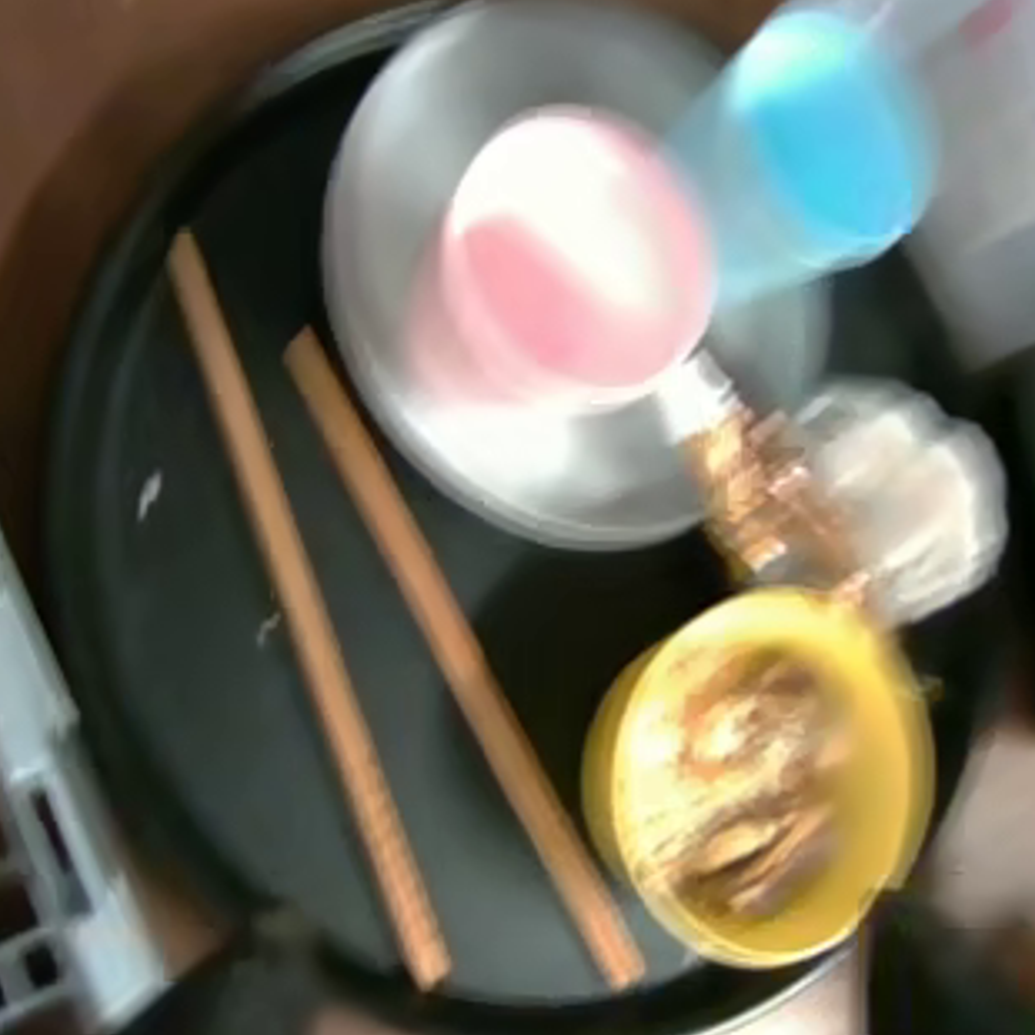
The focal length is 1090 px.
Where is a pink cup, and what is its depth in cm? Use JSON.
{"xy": [565, 298], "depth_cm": 29.5}
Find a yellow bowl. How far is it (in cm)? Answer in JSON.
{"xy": [796, 622], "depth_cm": 37.3}
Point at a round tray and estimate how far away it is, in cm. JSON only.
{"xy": [165, 615], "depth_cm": 31.8}
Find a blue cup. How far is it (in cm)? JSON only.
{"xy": [802, 148], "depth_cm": 33.4}
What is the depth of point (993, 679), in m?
0.444
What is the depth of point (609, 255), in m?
0.302
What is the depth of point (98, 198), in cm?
32.1
